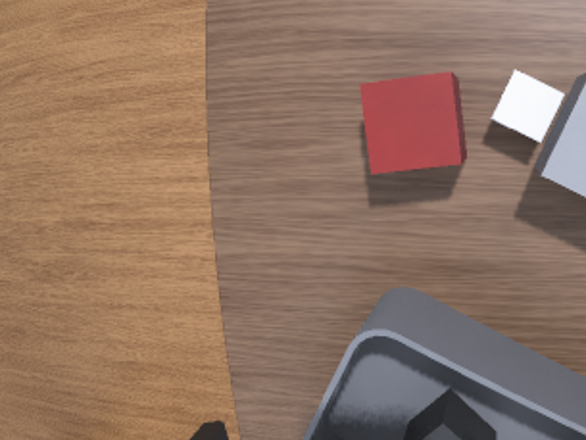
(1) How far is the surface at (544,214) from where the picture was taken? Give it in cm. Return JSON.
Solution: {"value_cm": 33.2}
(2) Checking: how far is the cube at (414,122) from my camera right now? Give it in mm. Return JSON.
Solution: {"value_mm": 302}
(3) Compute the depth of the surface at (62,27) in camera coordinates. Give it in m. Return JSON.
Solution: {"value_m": 1.434}
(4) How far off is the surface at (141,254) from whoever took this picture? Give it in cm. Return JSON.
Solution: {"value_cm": 145.8}
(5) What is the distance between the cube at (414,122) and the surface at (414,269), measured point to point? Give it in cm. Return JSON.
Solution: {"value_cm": 11.1}
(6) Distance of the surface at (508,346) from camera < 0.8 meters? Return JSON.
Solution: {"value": true}
